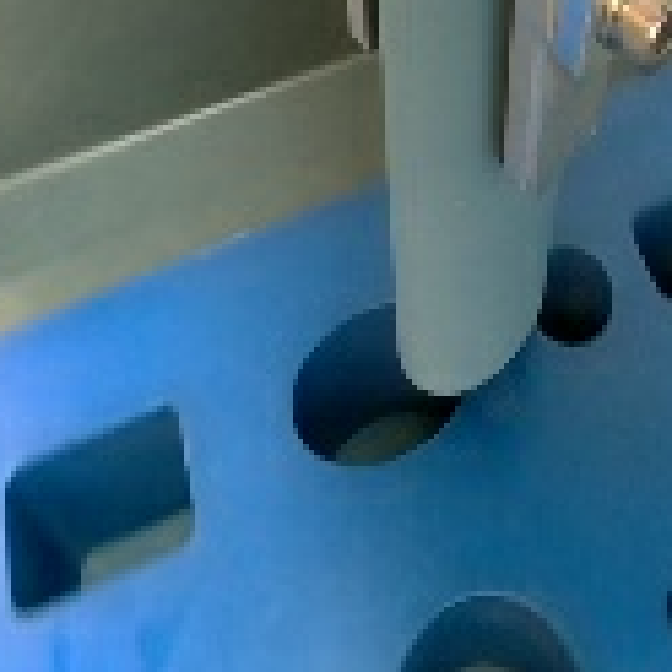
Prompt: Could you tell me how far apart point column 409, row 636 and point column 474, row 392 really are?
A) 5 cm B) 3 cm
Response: A

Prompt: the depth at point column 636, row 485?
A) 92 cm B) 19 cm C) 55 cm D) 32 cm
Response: B

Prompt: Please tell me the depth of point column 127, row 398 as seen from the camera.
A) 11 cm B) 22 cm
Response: B

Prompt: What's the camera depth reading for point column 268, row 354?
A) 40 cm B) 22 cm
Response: B

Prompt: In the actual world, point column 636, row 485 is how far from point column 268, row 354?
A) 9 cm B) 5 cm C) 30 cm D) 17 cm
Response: A

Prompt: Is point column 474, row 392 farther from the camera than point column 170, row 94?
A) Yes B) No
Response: B

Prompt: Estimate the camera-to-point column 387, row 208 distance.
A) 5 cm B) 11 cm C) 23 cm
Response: C

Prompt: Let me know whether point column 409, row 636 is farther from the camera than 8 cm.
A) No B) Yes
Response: B

